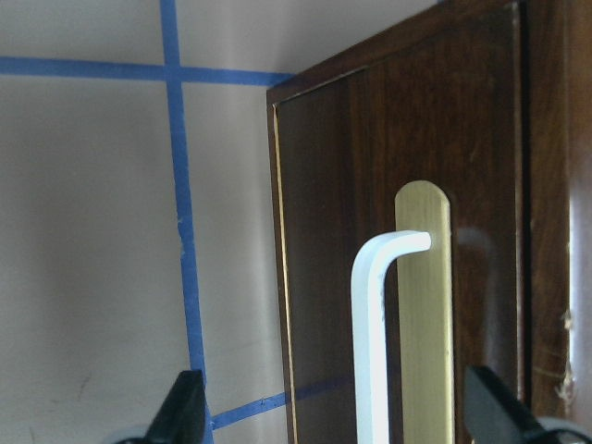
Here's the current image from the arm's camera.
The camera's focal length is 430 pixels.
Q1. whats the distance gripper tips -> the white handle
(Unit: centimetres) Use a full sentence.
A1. Distance from the claw tips to the white handle is estimated at 5.2 centimetres.

